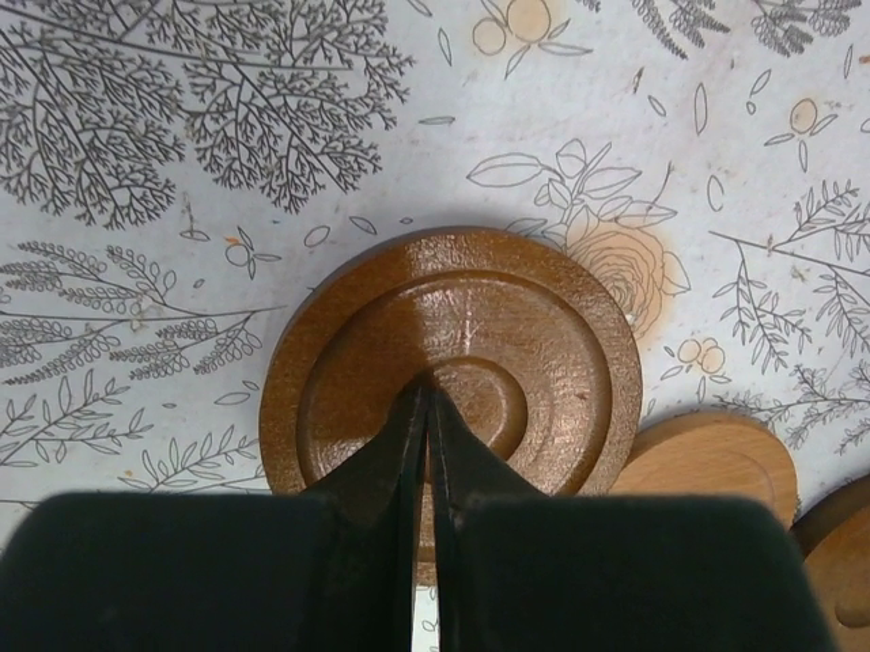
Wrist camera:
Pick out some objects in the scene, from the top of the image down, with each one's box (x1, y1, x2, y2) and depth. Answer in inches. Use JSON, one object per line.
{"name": "round brown wooden plate", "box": [260, 230, 642, 494], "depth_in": 5.9}
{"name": "round brown wooden plate", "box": [612, 413, 797, 526], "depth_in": 6.9}

